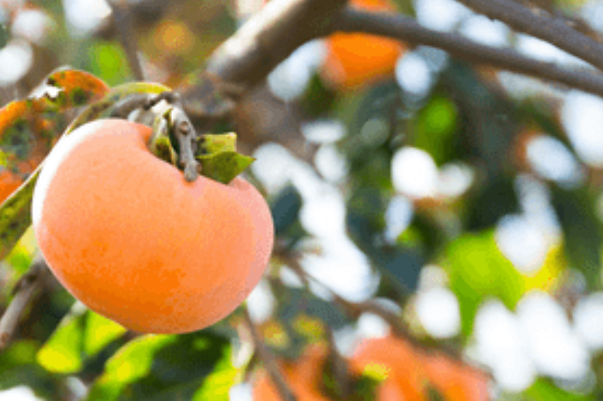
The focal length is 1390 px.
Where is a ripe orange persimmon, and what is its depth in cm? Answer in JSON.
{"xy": [146, 233], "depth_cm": 38.5}
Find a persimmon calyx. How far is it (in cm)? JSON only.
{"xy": [196, 148], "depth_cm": 40.8}
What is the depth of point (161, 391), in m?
0.545
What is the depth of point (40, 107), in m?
0.442
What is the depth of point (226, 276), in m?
0.398
